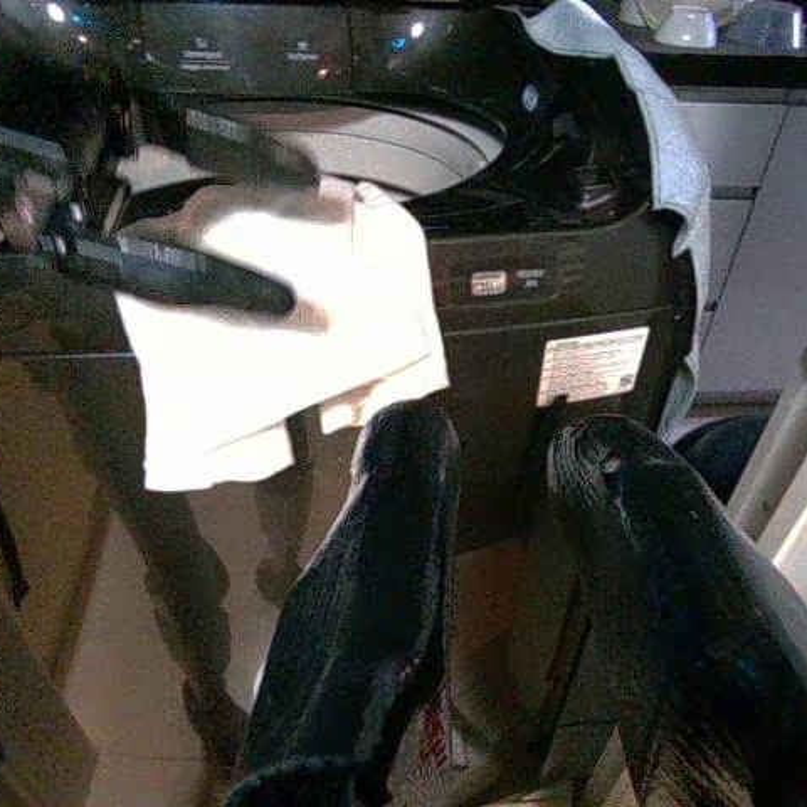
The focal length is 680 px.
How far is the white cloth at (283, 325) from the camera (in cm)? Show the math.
Physical size ≈ 14.8 cm
Opposite edges: (133, 348), (432, 303)
Size in the image = sqrt((432 - 133)^2 + (348 - 303)^2) = 302 px
Distance = focal length * physical size / size in the image = 680 * 14.8 / 302 = 33.3 cm
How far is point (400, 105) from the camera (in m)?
0.71
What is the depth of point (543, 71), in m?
0.51
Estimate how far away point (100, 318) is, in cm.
34.2
